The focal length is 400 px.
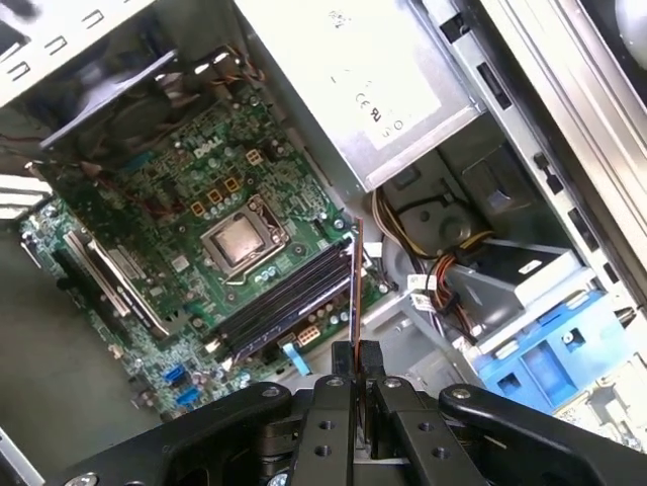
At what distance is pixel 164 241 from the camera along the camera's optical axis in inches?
14.19

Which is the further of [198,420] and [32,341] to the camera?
[32,341]

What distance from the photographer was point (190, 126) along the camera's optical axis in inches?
13.93

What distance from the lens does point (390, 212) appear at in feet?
1.180

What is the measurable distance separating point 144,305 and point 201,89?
0.159 metres

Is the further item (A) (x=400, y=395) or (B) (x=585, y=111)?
(B) (x=585, y=111)

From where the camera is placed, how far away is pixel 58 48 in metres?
0.194

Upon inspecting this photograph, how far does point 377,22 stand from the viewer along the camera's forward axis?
0.213 meters

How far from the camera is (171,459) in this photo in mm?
82

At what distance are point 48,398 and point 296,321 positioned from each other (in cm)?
18.8

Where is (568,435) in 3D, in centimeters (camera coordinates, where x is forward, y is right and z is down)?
(8.8, 5.4, 4.2)

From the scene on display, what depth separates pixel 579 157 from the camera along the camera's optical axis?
0.207 m

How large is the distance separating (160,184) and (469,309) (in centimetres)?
30.2

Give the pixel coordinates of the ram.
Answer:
(356,277)

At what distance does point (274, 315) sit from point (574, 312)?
233 millimetres

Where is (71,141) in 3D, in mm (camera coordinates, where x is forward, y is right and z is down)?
(224, -144, -60)

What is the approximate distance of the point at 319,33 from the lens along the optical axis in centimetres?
21.2

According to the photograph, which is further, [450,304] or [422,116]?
[450,304]
